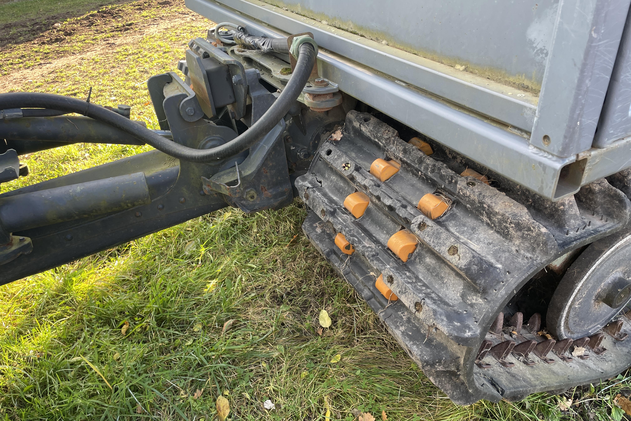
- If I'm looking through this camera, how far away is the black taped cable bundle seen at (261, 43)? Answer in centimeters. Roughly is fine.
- 185cm
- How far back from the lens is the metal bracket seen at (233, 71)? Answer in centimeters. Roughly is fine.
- 164cm
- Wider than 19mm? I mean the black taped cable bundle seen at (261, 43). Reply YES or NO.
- YES
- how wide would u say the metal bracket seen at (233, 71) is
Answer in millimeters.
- 149mm
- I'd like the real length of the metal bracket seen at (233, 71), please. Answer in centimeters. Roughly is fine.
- 25cm
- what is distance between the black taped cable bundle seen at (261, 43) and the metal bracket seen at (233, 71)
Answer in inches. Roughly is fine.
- 10in
